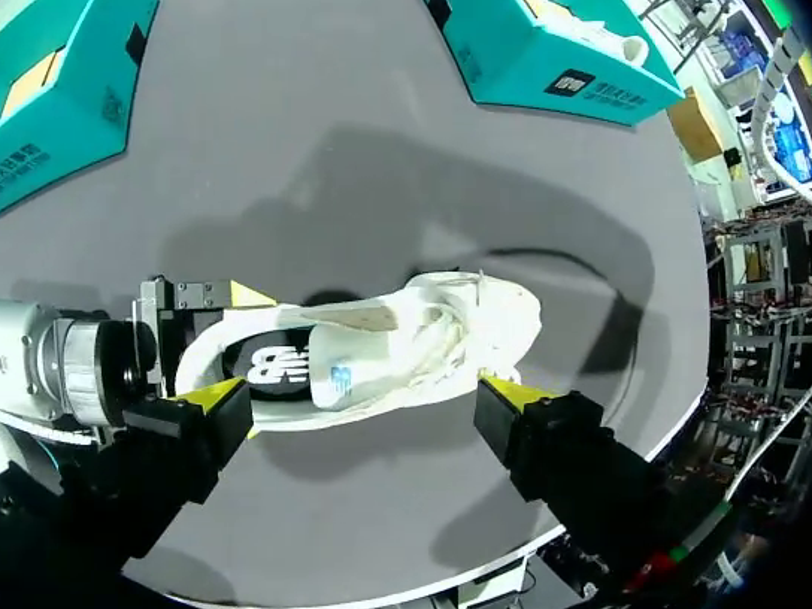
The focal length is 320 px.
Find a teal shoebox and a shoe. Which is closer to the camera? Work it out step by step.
Teal shoebox: at (484, 15), depth ≈ 23.2 cm
Shoe: at (335, 364), depth ≈ 18.9 cm
Depths: 18.9 < 23.2
Answer: shoe
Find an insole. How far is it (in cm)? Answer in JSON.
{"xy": [272, 358], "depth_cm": 22.5}
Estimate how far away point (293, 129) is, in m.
0.285
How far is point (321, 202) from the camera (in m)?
0.282
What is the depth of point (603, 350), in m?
0.316
